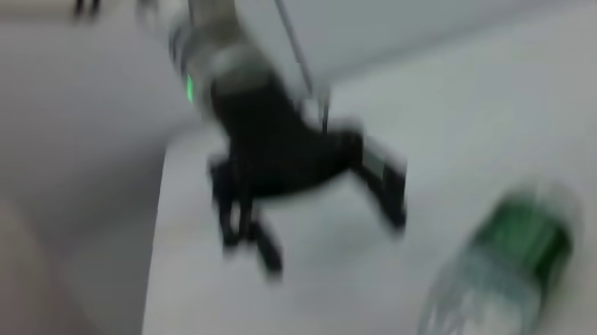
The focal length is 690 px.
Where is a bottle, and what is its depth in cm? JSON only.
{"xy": [488, 295], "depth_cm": 39.8}
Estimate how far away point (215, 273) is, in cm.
58.2
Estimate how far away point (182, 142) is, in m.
0.858
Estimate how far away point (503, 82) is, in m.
0.758
